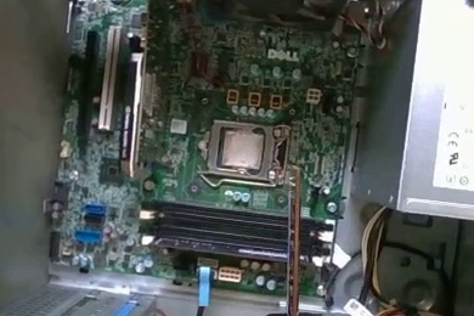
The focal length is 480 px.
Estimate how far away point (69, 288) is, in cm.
41.7
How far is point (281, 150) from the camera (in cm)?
40.4
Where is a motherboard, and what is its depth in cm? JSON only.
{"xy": [196, 109], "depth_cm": 40.9}
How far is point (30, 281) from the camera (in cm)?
38.8
